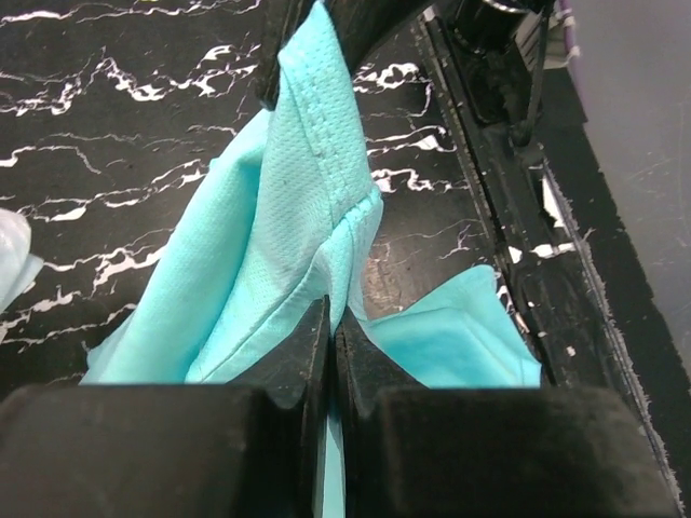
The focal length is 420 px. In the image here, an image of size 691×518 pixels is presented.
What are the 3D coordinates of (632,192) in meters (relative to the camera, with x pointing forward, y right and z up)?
(0.403, 0.283, 0.067)

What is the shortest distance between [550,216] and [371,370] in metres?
0.360

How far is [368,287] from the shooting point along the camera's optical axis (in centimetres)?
35.2

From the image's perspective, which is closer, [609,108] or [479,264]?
[479,264]

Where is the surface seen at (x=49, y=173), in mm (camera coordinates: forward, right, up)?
(348, -240, 74)

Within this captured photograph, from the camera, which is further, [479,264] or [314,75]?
[479,264]

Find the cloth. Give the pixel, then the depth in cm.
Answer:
(292, 205), 11.6 cm

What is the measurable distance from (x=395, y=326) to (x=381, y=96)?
22.1 cm

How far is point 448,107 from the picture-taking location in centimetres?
40.4

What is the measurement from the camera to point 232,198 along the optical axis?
0.129 metres

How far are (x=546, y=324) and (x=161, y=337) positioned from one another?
0.320 m

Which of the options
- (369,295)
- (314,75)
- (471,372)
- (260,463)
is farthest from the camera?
(369,295)

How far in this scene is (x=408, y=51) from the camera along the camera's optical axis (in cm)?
41.5

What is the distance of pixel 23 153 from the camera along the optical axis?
0.349 m

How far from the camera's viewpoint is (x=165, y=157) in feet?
1.187

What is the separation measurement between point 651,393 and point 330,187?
0.388 m

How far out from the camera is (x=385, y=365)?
0.091 meters

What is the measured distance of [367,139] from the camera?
0.386 meters
